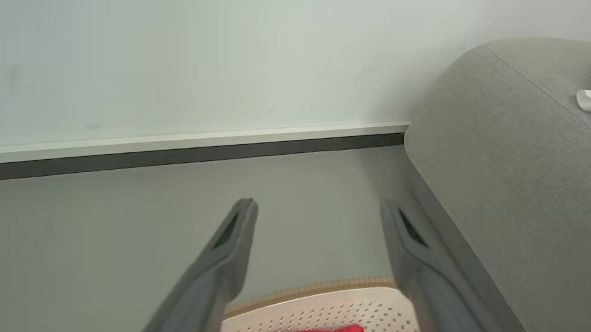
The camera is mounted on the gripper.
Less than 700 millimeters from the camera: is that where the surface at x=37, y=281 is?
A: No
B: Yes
B
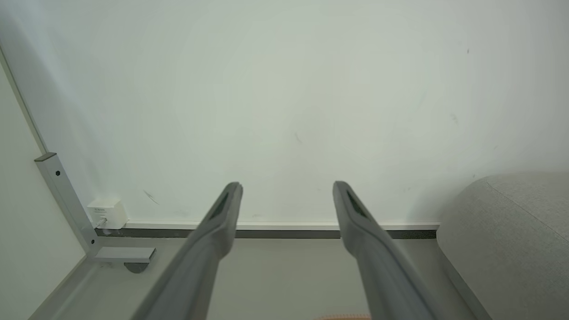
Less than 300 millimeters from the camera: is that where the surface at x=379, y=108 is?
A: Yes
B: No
B
